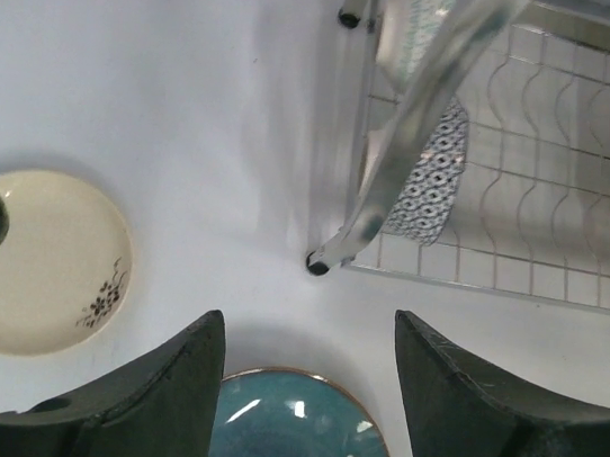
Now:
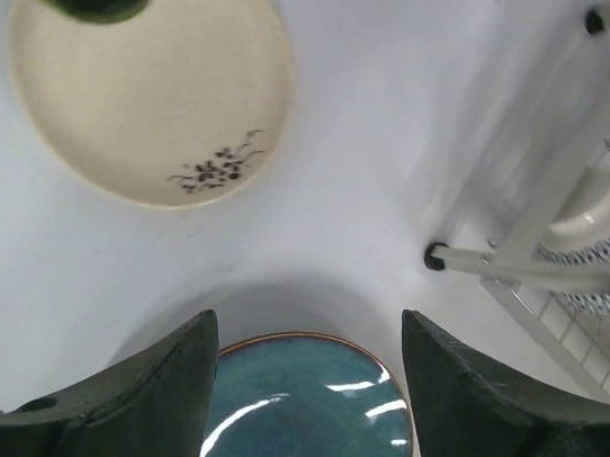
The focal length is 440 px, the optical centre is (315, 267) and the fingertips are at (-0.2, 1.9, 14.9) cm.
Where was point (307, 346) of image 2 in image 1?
[243, 384]
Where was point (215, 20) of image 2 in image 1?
[54, 209]
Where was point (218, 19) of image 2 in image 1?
[55, 207]
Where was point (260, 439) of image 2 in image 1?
out of view
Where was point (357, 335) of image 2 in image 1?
[283, 359]
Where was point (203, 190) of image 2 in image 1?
[100, 319]
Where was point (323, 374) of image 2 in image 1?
[268, 402]
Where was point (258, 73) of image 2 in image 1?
[98, 223]
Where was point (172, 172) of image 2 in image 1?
[76, 319]
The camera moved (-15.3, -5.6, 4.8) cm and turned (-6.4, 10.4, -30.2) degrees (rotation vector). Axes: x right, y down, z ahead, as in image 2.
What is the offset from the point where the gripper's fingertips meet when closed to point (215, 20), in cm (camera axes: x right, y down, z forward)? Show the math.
Match in image 1: (54, 209)
Lens distortion: small
Corrected for the turn = (54, 209) rotated by (6.4, -10.4, 30.2) degrees = (15, -20)
Shift in x = 15 - 215 = -200 px
Pixels from centre = 15 - 315 = -300 px
Depth = (focal length * move right - pixels from centre * move ahead) / shift = (440 * (-15.3) - (-300) * 4.8) / (-200) = (-6732 - (-1440)) / (-200) = -5292 / (-200) = 26.5 cm
Right of the camera: about -6.1 cm
Down from the camera: about -15.1 cm
Offset = (right, down, depth) - fingertips = (-6.1, -15.1, 26.5) - (-0.2, 1.9, 14.9) = (-5.9, -17.0, 11.6) cm
Would the fingertips close on that exact spot? no
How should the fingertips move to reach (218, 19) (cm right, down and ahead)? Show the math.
Match in image 1: (55, 207)
Lens distortion: small
Corrected for the turn = (55, 207) rotated by (6.4, -10.4, 30.2) degrees = (18, -22)
Shift in x = 18 - 218 = -200 px
Pixels from centre = 18 - 315 = -297 px
Depth = (focal length * move right - pixels from centre * move ahead) / shift = (440 * (-15.3) - (-297) * 4.8) / (-200) = (-6732 - (-1425.6)) / (-200) = -5306.4 / (-200) = 26.5 cm
Right of the camera: about -5.9 cm
Down from the camera: about -15.1 cm
Offset = (right, down, depth) - fingertips = (-5.9, -15.1, 26.5) - (-0.2, 1.9, 14.9) = (-5.7, -17.0, 11.6) cm
Would the fingertips close on that exact spot? no
